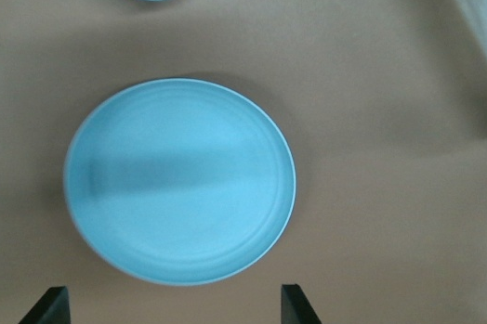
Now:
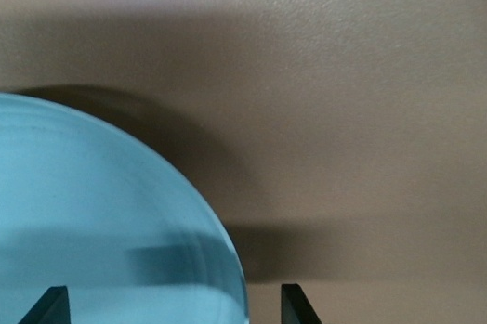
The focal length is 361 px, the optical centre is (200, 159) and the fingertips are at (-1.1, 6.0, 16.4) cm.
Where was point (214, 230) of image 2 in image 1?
[274, 137]
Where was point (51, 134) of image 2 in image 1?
[186, 98]
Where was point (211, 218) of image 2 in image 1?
[276, 131]
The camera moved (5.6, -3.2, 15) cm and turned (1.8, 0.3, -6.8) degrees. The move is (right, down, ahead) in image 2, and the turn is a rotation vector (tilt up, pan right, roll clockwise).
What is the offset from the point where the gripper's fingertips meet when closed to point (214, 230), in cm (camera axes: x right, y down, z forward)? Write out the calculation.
In image 1: (274, 137)
Lens distortion: small
With the camera's turn undone = (274, 137) rotated by (-1.8, -0.3, 6.8) degrees = (273, 157)
Shift in y = 157 − 230 = -73 px
Pixels from centre = 157 − 159 = -2 px
Depth = (focal length × move down − pixels from centre × move ahead) / shift = (361 × (-3.2) − (-2) × 15) / (-73) = (-1155.2 − (-30)) / (-73) = -1125.2 / (-73) = 15.4 cm
Right of the camera = (x − centre x) × depth / focal length = (214 − 200) × 15.4 / 361 = 0.6 cm
Down from the camera = (y − centre y) × depth / focal length = (230 − 159) × 15.4 / 361 = 3.0 cm
Offset = (right, down, depth) − fingertips = (0.6, 3.0, 15.4) − (-1.1, 6.0, 16.4) = (1.7, -3.0, -1.0) cm
Would the fingertips close on that exact spot? no
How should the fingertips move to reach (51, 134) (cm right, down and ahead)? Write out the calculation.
In image 1: (186, 98)
Lens distortion: small
With the camera's turn undone = (186, 98) rotated by (-1.8, -0.3, 6.8) degrees = (191, 108)
Shift in x = 191 − 51 = 140 px
Pixels from centre = 191 − 200 = -9 px
Depth = (focal length × move right − pixels from centre × move ahead) / shift = (361 × 5.6 − (-9) × 15) / 140 = (2021.6 − (-135)) / 140 = 2156.6 / 140 = 15.4 cm
Right of the camera = (x − centre x) × depth / focal length = (51 − 200) × 15.4 / 361 = -6.4 cm
Down from the camera = (y − centre y) × depth / focal length = (134 − 159) × 15.4 / 361 = -1.1 cm
Offset = (right, down, depth) − fingertips = (-6.4, -1.1, 15.4) − (-1.1, 6.0, 16.4) = (-5.3, -7.1, -1.0) cm
Would the fingertips close on that exact spot? no
